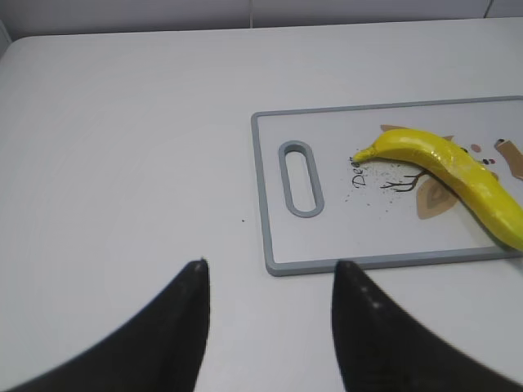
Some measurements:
My fingers vs the banana: how far apart, left to right?
A. left by 15.9 centimetres B. right by 15.9 centimetres
B
How far does the hand need to go straight ahead to be even with the banana?
A. 50.0 centimetres B. 20.7 centimetres C. 13.3 centimetres D. 32.2 centimetres
D
